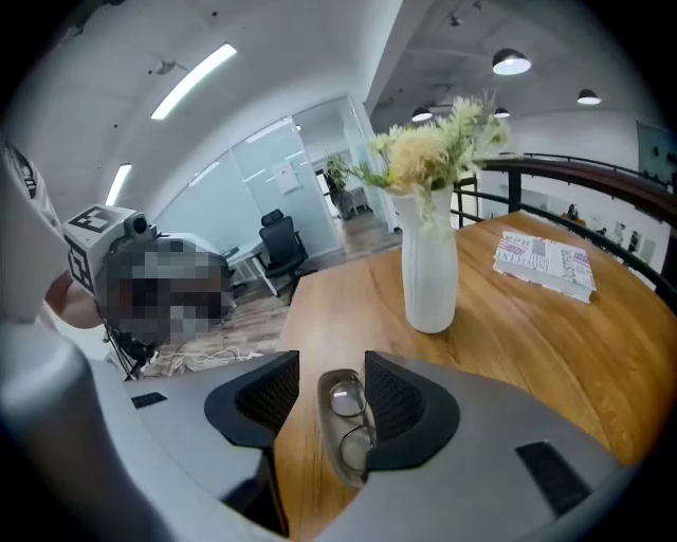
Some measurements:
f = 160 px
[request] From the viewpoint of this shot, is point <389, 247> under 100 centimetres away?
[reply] no
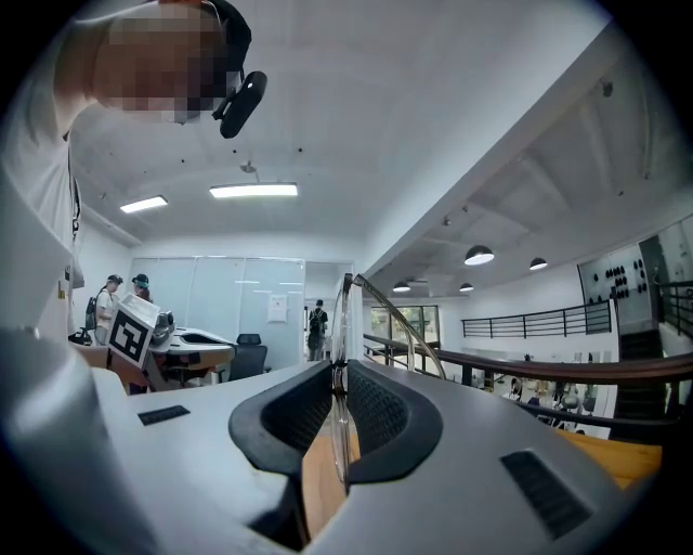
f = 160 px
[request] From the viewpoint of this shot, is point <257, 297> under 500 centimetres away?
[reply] yes
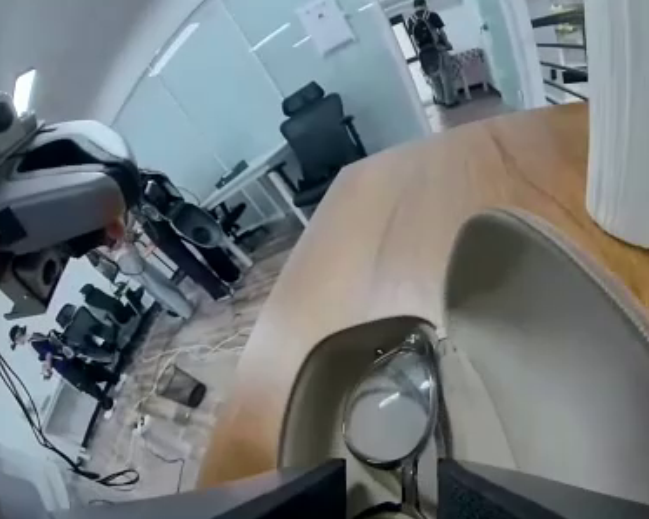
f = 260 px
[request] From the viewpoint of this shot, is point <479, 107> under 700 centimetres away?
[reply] yes
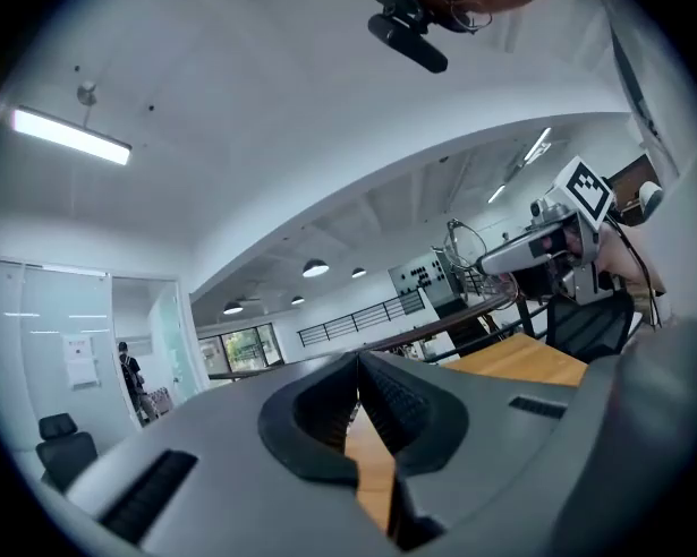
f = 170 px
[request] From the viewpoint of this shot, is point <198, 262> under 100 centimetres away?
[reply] no
